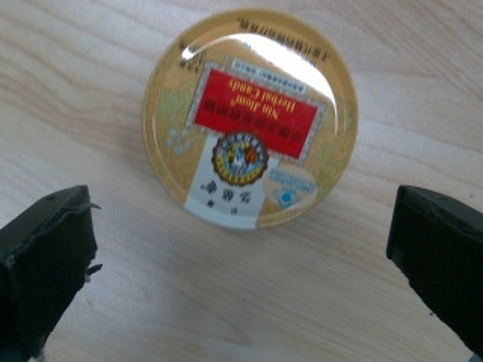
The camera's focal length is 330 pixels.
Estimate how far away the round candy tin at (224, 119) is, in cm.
10.6
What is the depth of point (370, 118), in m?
0.131
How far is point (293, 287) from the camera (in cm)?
14.1
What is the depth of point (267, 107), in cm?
10.3
